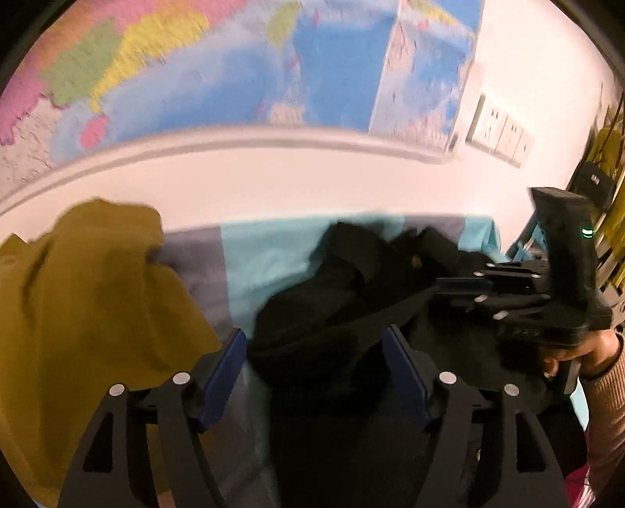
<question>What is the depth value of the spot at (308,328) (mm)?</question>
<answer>180 millimetres, roughly.</answer>
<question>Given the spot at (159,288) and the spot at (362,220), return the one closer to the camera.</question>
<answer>The spot at (159,288).</answer>
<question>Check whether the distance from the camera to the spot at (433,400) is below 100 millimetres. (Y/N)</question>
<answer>Y</answer>
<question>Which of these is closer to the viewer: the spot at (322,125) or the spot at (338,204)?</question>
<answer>The spot at (322,125) is closest.</answer>
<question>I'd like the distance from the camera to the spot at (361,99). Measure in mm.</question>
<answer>Roughly 171 millimetres.</answer>
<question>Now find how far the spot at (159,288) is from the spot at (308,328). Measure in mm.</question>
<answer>111 millimetres or so.</answer>
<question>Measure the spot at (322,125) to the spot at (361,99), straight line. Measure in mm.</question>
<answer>approx 44 millimetres</answer>
